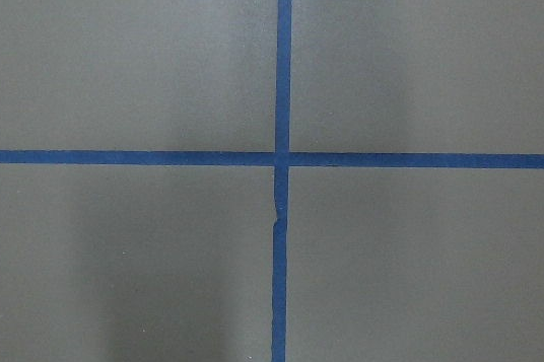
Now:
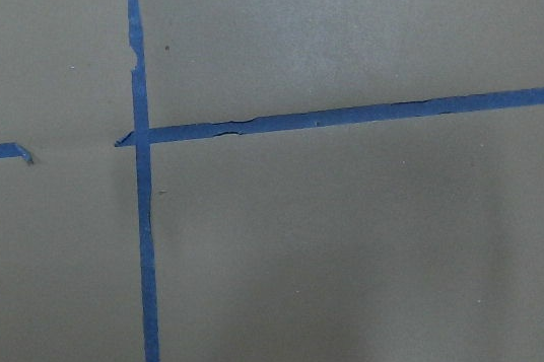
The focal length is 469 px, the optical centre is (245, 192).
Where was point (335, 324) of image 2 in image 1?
out of view
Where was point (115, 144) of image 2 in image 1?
out of view
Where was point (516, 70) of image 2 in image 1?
[55, 133]
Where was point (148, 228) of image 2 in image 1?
out of view
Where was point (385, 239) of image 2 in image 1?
out of view
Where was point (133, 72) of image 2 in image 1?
out of view
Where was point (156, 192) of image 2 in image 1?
out of view
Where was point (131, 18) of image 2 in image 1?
out of view
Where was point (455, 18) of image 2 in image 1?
[15, 84]
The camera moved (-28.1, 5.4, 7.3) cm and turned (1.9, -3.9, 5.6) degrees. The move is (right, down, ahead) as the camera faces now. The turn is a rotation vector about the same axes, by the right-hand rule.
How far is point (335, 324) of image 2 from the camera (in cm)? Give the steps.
Match in image 1: out of view, so can't triangulate
Estimated depth ≈ 28.9 cm
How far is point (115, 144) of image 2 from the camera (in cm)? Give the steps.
Match in image 1: out of view, so can't triangulate
Estimated depth ≈ 31.3 cm
